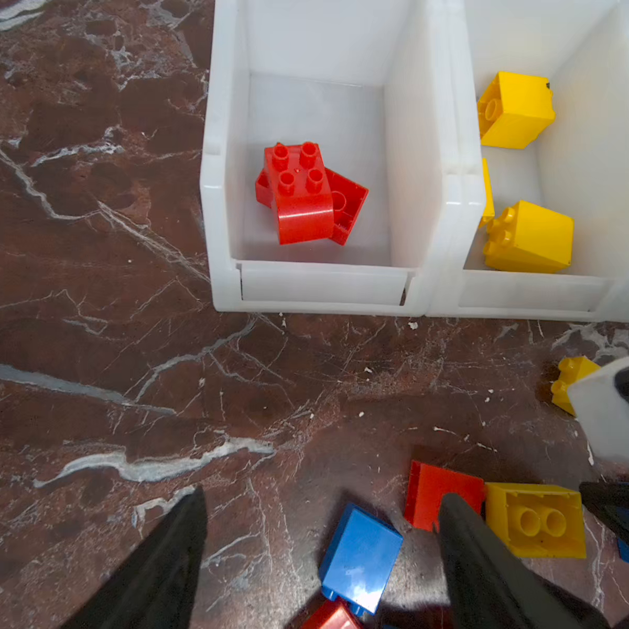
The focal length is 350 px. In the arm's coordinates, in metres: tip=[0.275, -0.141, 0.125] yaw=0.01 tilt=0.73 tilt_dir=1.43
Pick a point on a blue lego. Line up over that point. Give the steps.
Blue lego: at (362, 551)
Spot straight below the gripper: (289, 459)
Offset right in the image ≈ 0.040 m
Offset up in the image ≈ -0.042 m
Image right, in the arm's axes = (cos(yaw), sin(yaw)) = (cos(0.01), sin(0.01)) = (1.000, 0.010)
Image up, in the arm's axes = (-sin(yaw), cos(yaw)) = (-0.010, 1.000)
Move = offset right × image right + offset up × image up = 0.040 × (1.000, 0.010) + (-0.042) × (-0.010, 1.000) = (0.040, -0.042) m
New position = tip + move = (0.275, -0.141) + (0.040, -0.042) = (0.315, -0.183) m
Length of the move = √(0.040² + (-0.042)²) = 0.058 m
Lined up before the move (within 0.02 m)? 0.058 ≥ 0.02, so no
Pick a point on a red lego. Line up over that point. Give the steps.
Red lego: at (433, 481)
Spot straight below the gripper: (289, 459)
Offset right in the image ≈ 0.081 m
Offset up in the image ≈ -0.011 m
Image right, in the arm's axes = (cos(yaw), sin(yaw)) = (cos(0.01), sin(0.01)) = (1.000, 0.010)
Image up, in the arm's axes = (-sin(yaw), cos(yaw)) = (-0.010, 1.000)
Move = offset right × image right + offset up × image up = 0.081 × (1.000, 0.010) + (-0.011) × (-0.010, 1.000) = (0.081, -0.010) m
New position = tip + move = (0.275, -0.141) + (0.081, -0.010) = (0.356, -0.151) m
Length of the move = √(0.081² + (-0.010)²) = 0.082 m
Lined up before the move (within 0.02 m)? 0.082 ≥ 0.02, so no
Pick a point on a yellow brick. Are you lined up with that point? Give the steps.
Yellow brick: at (530, 241)
Spot straight below the gripper: (289, 459)
Offset right in the image ≈ 0.145 m
Offset up in the image ≈ 0.121 m
Image right, in the arm's axes = (cos(yaw), sin(yaw)) = (cos(0.01), sin(0.01)) = (1.000, 0.010)
Image up, in the arm's axes = (-sin(yaw), cos(yaw)) = (-0.010, 1.000)
Move = offset right × image right + offset up × image up = 0.145 × (1.000, 0.010) + 0.121 × (-0.010, 1.000) = (0.144, 0.122) m
New position = tip + move = (0.275, -0.141) + (0.144, 0.122) = (0.419, -0.019) m
Length of the move = √(0.144² + 0.122²) = 0.189 m
Lined up (within 0.02 m)? 0.189 ≥ 0.02, so no
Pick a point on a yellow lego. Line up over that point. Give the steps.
Yellow lego: at (517, 114)
Spot straight below the gripper: (289, 459)
Offset right in the image ≈ 0.149 m
Offset up in the image ≈ 0.209 m
Image right, in the arm's axes = (cos(yaw), sin(yaw)) = (cos(0.01), sin(0.01)) = (1.000, 0.010)
Image up, in the arm's axes = (-sin(yaw), cos(yaw)) = (-0.010, 1.000)
Move = offset right × image right + offset up × image up = 0.149 × (1.000, 0.010) + 0.209 × (-0.010, 1.000) = (0.147, 0.210) m
New position = tip + move = (0.275, -0.141) + (0.147, 0.210) = (0.422, 0.069) m
Length of the move = √(0.147² + 0.210²) = 0.256 m
Lined up before the move (within 0.02 m)? 0.256 ≥ 0.02, so no
